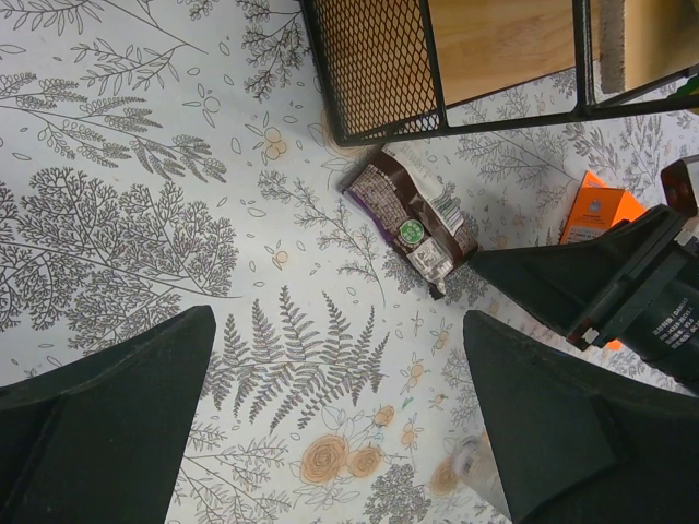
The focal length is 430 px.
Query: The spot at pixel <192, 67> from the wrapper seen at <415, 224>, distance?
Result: 16.5 centimetres.
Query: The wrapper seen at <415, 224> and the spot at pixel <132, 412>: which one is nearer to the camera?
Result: The spot at pixel <132, 412>.
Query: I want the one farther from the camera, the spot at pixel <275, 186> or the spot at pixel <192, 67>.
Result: The spot at pixel <275, 186>.
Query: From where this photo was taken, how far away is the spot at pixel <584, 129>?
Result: 39.3 centimetres.
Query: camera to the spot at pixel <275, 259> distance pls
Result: 26.3 centimetres.
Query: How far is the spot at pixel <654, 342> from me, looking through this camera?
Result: 26.8 centimetres.
